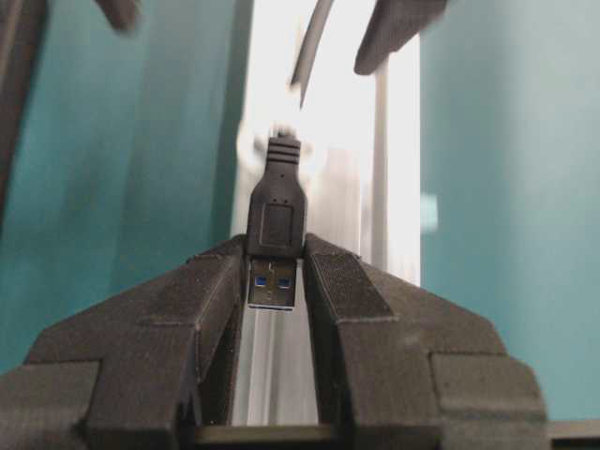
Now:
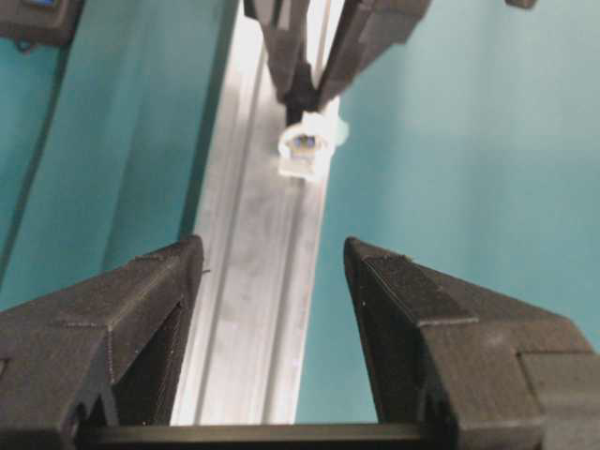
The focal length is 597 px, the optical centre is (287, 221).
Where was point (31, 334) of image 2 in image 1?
on the gripper
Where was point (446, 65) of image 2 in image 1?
[591, 317]
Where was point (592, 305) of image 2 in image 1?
out of view
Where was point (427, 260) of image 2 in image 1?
out of view
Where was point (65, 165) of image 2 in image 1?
out of view
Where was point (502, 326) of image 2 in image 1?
on the gripper
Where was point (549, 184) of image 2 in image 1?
out of view
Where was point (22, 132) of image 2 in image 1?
out of view
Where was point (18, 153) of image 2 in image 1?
out of view
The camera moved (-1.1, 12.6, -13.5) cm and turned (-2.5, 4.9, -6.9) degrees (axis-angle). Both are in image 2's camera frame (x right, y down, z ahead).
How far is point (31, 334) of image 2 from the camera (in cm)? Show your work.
Match in image 1: it moves with the camera, so can't triangulate
Depth ≈ 8.5 cm
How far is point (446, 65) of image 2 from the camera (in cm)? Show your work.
Match in image 1: (591, 317)
Lens distortion: small
Without the rotation = (591, 317) rotated by (2.5, -4.9, 6.9) degrees = (516, 319)
Parallax in y = 319 − 65 = 254 px
Pixels from centre = 319 − 221 = 98 px
Depth = (focal length × move down − pixels from centre × move ahead) / parallax = (597 × 12.6 − 98 × (-13.5)) / 254 = (7522.2 − (-1323)) / 254 = 8845.2 / 254 = 34.8 cm
